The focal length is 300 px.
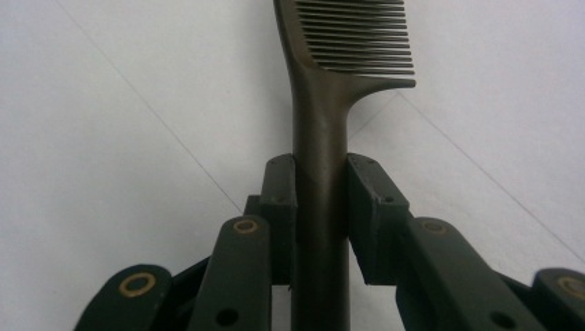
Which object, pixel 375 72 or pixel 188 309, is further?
pixel 375 72

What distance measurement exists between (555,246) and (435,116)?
7.5cm

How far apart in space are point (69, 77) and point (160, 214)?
0.277 ft

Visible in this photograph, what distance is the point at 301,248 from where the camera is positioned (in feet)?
0.285

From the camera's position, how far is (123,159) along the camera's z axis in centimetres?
13.9

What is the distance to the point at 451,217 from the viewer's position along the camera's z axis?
0.132 metres

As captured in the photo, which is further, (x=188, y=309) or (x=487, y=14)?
(x=487, y=14)

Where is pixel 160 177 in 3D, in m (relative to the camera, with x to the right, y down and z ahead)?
(-0.060, 0.006, 0.137)

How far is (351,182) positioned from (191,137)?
8.5cm

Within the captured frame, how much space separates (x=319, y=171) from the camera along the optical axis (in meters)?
0.089

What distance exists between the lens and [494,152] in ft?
0.451

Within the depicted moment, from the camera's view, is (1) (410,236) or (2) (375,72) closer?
(1) (410,236)

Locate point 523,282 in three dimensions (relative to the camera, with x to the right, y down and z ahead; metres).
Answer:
(0.098, 0.049, 0.125)

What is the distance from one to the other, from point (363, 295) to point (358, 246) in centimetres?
5.4

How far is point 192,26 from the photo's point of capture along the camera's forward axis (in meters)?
0.153

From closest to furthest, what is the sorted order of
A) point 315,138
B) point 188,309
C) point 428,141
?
point 188,309 → point 315,138 → point 428,141

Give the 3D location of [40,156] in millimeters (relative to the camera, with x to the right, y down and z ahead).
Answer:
(-118, -4, 140)

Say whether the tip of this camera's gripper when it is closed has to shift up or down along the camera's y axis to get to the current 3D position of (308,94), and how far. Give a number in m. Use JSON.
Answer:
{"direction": "up", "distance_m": 0.028}

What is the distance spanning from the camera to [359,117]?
0.142m

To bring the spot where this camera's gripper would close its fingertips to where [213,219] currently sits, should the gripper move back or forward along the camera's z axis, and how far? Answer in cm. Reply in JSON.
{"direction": "forward", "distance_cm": 2.1}

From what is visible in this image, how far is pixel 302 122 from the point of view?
0.092 metres

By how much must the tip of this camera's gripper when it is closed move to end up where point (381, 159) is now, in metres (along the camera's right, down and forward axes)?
(0.032, -0.009, 0.025)

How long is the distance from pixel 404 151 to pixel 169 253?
11.5cm

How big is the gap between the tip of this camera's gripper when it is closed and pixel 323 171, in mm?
23

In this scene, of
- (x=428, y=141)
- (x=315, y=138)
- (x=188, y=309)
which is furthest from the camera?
(x=428, y=141)

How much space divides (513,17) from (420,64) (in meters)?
0.056

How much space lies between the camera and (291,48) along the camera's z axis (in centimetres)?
9.4
